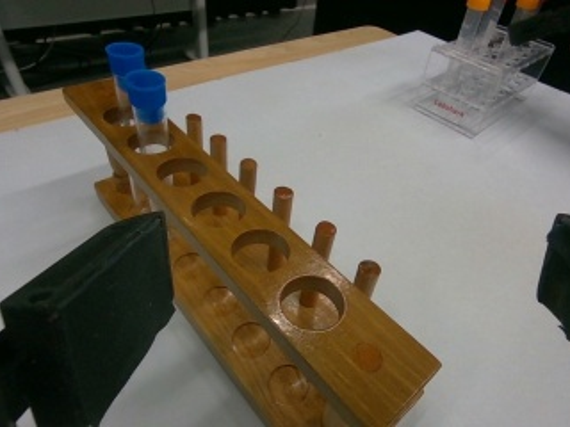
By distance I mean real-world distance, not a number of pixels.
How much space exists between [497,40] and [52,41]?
6.576ft

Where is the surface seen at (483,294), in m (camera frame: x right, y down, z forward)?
(0.134, 0.055, 0.249)

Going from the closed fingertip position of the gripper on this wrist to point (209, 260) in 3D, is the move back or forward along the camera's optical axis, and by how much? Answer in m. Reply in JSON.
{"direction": "forward", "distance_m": 0.041}

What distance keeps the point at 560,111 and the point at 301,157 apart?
371mm

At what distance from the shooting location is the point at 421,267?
0.264 m

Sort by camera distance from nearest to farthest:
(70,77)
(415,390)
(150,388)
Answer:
(415,390) < (150,388) < (70,77)

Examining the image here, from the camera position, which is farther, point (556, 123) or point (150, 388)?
point (556, 123)

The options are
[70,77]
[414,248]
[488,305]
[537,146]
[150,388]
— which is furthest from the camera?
[70,77]

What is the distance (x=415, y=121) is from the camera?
1.364ft

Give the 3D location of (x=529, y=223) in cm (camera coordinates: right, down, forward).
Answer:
(20.5, 0.8, 30.6)

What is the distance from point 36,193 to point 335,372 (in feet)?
0.874

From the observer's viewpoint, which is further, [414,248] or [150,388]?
[414,248]

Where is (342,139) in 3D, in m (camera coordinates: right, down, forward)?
(0.057, -0.072, 0.377)

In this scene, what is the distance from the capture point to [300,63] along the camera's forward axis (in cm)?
49.9

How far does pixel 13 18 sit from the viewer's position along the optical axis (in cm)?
140.5

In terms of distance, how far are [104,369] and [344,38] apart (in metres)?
0.673

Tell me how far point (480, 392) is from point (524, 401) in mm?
25

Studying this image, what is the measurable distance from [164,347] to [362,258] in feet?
0.446

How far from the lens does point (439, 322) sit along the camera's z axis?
0.760 feet

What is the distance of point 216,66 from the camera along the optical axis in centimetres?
51.7

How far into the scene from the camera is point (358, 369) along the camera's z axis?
0.391 feet

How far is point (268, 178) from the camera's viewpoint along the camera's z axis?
1.060ft

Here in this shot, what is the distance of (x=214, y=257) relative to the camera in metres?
0.150

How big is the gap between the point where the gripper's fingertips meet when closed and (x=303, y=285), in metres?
0.043

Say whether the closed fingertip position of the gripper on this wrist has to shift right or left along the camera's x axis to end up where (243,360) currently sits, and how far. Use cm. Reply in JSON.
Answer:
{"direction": "left", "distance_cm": 4.0}

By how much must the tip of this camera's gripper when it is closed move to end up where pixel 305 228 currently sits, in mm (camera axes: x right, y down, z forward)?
(-4, 3, 172)

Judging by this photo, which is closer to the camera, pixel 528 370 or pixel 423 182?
pixel 528 370
